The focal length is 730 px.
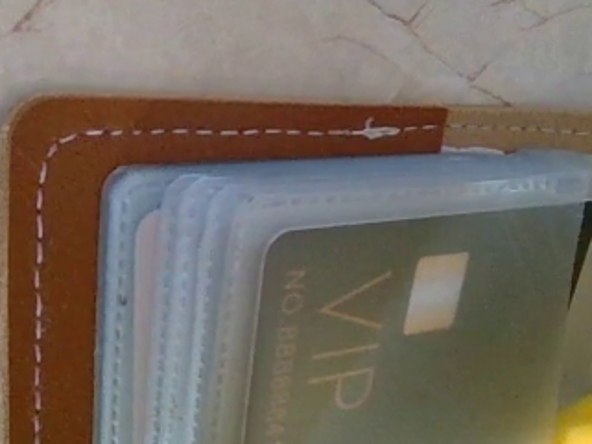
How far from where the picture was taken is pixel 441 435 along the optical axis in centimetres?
10.2

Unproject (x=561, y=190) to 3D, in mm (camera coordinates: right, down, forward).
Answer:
(35, -4, 101)

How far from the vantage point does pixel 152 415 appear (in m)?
0.082

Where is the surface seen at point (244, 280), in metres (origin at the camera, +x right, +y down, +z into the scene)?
(-0.006, 0.006, 0.078)

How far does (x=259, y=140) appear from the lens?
0.279 feet

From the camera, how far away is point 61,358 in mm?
77

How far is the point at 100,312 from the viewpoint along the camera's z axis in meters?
0.078

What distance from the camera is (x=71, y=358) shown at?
0.256 feet

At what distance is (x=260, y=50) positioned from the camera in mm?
85

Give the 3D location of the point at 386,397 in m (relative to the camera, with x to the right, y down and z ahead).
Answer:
(0.012, 0.023, 0.095)

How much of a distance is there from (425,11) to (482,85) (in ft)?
0.052

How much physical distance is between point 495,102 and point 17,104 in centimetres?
6.8

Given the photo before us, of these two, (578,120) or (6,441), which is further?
(578,120)

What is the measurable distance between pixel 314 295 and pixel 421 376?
2.3 cm

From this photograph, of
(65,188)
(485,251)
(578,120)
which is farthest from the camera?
(578,120)

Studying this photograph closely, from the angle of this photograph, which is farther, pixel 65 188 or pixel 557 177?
pixel 557 177

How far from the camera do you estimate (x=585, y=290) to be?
118 mm

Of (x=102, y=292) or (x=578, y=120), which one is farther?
(x=578, y=120)

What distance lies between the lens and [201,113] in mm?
81

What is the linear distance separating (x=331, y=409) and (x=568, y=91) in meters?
0.062

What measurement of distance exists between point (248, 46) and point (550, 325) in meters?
0.060

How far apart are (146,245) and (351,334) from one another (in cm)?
2.8

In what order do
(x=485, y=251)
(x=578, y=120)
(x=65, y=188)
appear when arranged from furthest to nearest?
(x=578, y=120), (x=485, y=251), (x=65, y=188)
